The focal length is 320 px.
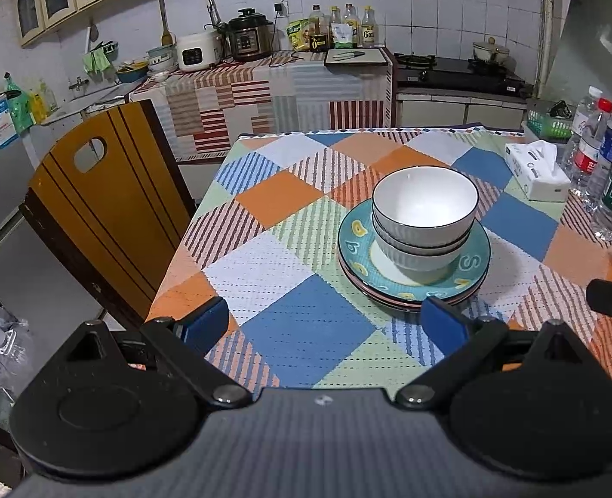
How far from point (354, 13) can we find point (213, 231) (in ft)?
4.978

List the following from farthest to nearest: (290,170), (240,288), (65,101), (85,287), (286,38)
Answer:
(65,101) > (286,38) > (290,170) > (85,287) > (240,288)

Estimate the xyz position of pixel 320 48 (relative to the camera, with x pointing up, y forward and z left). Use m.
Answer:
(1.015, 1.417, -0.066)

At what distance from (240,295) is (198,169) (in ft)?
4.647

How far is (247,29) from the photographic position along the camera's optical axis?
129.4 centimetres

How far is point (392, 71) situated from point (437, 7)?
2.050 ft

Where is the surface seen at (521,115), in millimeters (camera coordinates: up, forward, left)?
(653, 1246, -1081)

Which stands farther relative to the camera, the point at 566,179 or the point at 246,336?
the point at 566,179

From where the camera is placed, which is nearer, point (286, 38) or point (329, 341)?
point (329, 341)

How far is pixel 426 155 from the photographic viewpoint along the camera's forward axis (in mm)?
617

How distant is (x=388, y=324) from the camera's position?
0.361 meters

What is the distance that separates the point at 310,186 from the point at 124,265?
41.5cm

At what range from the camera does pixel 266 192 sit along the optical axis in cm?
58.0

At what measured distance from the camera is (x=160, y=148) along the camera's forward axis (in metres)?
0.678

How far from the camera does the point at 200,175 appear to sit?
5.506ft

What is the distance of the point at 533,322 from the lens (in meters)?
0.320

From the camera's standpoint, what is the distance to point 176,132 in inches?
58.85

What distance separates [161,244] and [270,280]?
41.4cm

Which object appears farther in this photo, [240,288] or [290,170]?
[290,170]

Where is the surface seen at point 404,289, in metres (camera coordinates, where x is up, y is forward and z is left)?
(-0.047, 0.356, -0.112)

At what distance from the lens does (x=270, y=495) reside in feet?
0.124

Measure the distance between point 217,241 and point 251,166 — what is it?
9.00 inches

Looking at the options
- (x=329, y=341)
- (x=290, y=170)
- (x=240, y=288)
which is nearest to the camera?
(x=329, y=341)
